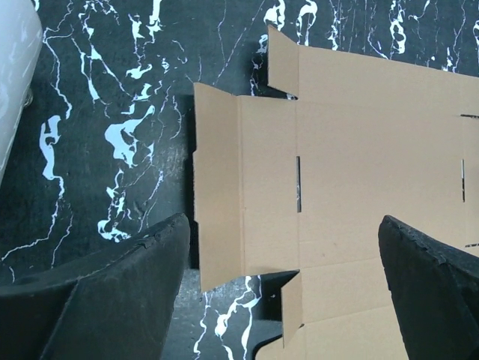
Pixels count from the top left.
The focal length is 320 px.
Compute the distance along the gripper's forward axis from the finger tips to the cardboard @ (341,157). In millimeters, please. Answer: 176 millimeters
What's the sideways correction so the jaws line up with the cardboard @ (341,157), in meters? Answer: Right by 0.063 meters
